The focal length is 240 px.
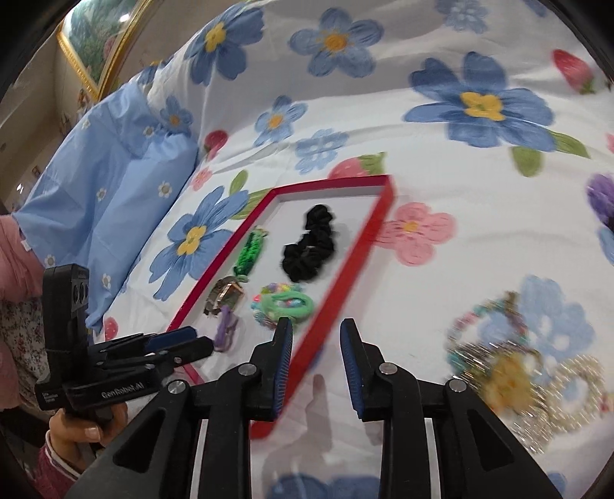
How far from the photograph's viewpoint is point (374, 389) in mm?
72

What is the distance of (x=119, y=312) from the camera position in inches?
16.47

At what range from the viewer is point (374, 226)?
22.2 cm

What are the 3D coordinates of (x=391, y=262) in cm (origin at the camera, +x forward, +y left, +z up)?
(20.8, -7.2, 0.1)

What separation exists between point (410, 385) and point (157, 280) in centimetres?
50.0

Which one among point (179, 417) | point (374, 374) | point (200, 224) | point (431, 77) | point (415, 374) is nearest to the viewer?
point (179, 417)

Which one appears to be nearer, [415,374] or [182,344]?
[415,374]

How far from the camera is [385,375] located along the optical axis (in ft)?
0.242

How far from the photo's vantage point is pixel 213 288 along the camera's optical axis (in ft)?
1.007

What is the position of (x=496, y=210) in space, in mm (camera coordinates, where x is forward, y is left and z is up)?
(175, -180, 51)

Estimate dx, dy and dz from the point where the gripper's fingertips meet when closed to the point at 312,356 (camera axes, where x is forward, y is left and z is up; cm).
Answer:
(4.7, 0.0, -3.6)

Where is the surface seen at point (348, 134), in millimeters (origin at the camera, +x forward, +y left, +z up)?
(359, -63, 221)

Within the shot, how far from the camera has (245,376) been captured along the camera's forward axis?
0.243ft

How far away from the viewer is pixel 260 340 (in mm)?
222

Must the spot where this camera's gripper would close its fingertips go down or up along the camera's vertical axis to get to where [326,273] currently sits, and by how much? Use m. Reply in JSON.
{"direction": "up", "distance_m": 0.026}

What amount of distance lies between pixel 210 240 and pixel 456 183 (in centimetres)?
38.7

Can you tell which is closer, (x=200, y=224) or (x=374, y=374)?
(x=374, y=374)

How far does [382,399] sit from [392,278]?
14.2cm

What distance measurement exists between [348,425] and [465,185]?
0.252 metres

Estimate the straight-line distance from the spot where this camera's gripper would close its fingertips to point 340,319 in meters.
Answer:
0.071

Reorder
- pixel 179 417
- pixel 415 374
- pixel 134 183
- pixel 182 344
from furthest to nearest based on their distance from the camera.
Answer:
pixel 134 183, pixel 182 344, pixel 415 374, pixel 179 417

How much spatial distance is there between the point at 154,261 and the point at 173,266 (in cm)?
11.3

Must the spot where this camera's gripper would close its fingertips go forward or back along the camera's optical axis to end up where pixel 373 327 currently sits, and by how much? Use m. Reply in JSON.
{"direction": "forward", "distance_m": 0.049}

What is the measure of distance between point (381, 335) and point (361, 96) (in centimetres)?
42.9

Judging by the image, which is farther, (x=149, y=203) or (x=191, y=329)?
(x=149, y=203)

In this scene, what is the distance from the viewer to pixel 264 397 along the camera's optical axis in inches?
2.72

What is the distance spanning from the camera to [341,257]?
0.783 feet
